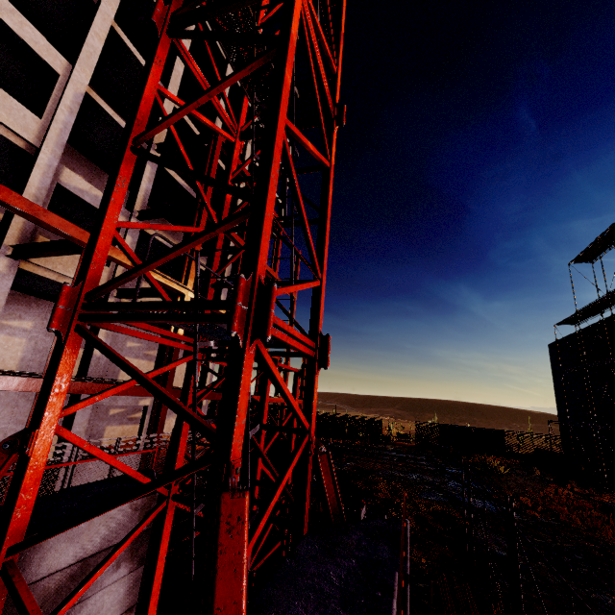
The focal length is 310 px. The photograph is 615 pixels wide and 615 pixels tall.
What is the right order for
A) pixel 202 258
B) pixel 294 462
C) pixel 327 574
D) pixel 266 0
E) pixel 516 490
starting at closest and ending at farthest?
1. pixel 327 574
2. pixel 294 462
3. pixel 266 0
4. pixel 516 490
5. pixel 202 258

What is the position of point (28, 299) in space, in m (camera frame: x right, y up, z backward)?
(-12.79, 0.37, -14.09)

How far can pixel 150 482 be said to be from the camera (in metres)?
2.76

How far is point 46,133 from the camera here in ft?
36.7

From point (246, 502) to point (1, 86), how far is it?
1962 centimetres

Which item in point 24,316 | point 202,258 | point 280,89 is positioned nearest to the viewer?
point 280,89

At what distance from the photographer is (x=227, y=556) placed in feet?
6.85

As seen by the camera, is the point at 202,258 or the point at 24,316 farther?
the point at 202,258

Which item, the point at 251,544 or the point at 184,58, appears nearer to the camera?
the point at 251,544

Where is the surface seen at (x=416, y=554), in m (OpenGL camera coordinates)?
(3.08, -6.98, -8.68)

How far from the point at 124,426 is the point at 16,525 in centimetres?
1848

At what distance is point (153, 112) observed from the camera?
16.5 m

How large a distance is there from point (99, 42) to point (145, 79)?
13.1 metres

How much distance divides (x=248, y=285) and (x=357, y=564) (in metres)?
3.30

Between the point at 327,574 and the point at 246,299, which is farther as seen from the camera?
the point at 327,574

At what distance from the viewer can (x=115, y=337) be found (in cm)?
1828

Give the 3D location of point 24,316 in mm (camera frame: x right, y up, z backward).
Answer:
(-12834, -414, -13945)

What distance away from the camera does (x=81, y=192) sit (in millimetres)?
12438

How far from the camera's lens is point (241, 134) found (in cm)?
721

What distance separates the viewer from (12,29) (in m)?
10.3

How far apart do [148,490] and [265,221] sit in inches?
109

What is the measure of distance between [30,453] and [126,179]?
11.5 ft

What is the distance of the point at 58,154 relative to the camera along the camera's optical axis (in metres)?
11.5
